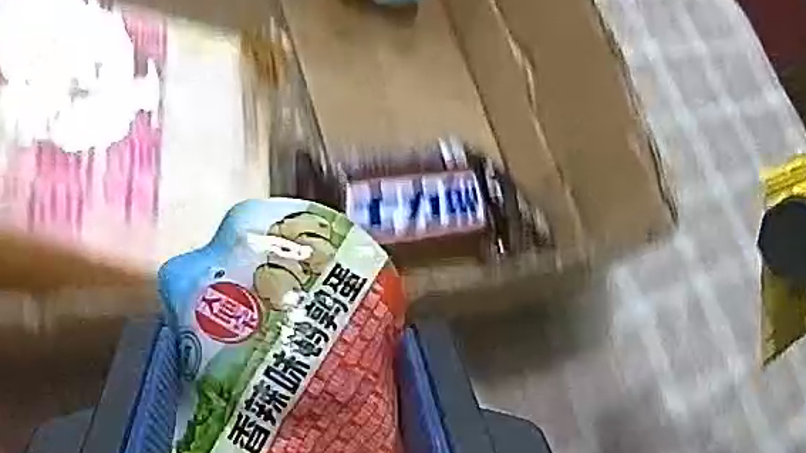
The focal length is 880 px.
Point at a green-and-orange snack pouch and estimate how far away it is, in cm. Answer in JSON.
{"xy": [285, 378], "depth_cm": 11.3}
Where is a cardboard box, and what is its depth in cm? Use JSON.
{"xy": [590, 85], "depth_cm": 28.1}
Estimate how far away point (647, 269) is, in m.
0.32
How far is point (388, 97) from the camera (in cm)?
29.9
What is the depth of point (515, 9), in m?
0.32
